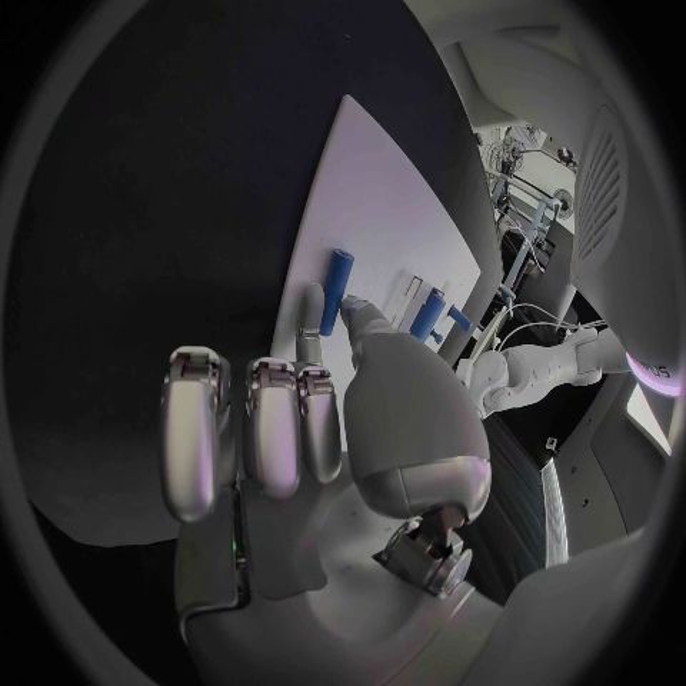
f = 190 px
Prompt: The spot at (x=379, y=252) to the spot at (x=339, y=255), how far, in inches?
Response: 2.0 inches.

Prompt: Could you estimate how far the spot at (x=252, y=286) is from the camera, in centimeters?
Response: 10.7 centimeters.

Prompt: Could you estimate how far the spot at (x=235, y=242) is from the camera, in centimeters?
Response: 8.8 centimeters.

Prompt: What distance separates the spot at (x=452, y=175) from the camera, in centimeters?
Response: 14.8 centimeters.

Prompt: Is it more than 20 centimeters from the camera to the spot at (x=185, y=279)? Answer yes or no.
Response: No.

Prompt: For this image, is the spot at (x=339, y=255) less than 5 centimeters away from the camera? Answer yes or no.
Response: No.

